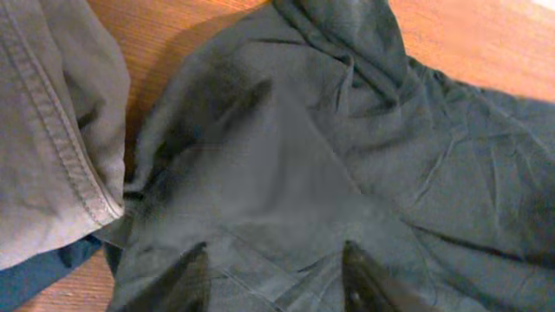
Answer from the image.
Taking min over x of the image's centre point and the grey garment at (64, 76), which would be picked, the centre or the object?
the object
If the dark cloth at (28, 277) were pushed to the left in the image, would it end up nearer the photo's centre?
no
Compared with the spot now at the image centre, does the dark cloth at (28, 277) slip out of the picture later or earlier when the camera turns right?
earlier
